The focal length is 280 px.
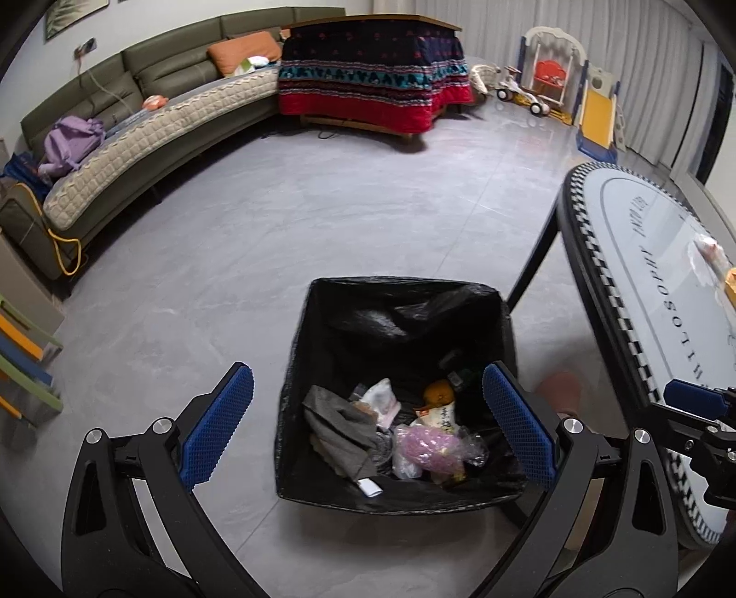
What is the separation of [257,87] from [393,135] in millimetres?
794

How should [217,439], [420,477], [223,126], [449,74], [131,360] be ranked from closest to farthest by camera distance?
[217,439] < [420,477] < [131,360] < [223,126] < [449,74]

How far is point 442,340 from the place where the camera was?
1.579 feet

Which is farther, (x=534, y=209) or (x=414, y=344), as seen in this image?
(x=534, y=209)

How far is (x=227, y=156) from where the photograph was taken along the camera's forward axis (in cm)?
130.9

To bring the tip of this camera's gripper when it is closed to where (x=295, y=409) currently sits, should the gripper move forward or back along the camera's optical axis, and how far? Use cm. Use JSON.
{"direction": "forward", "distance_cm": 23.9}

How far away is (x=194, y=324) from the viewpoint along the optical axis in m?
0.669

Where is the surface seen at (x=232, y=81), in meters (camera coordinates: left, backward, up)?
(0.691, -1.010, 1.066)

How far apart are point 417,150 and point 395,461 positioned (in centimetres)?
130.9

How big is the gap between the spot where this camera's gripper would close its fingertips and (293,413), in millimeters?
288

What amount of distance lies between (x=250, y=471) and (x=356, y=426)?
270mm

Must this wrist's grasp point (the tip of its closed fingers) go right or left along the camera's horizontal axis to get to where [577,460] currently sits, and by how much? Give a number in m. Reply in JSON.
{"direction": "right", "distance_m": 0.054}

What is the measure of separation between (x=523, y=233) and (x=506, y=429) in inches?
38.77

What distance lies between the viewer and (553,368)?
1.986 ft

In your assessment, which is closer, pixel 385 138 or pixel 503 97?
pixel 385 138

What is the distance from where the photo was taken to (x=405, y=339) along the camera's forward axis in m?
0.475

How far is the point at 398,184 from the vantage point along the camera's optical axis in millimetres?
1050

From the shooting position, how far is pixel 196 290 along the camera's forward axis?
74.2 centimetres

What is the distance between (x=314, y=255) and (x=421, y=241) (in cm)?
32.4

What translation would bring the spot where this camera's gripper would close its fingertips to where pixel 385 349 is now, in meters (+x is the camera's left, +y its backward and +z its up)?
(-0.027, -0.369, -0.065)

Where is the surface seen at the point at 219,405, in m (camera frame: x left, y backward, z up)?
(0.049, -0.078, -0.037)

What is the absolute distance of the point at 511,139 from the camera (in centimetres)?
147.5

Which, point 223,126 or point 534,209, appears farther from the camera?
point 223,126

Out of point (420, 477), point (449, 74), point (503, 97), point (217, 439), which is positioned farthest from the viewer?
point (503, 97)

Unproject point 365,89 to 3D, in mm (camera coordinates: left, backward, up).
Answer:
(25, -1113, 982)

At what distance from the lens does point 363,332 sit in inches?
19.37

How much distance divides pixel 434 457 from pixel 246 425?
0.386 metres
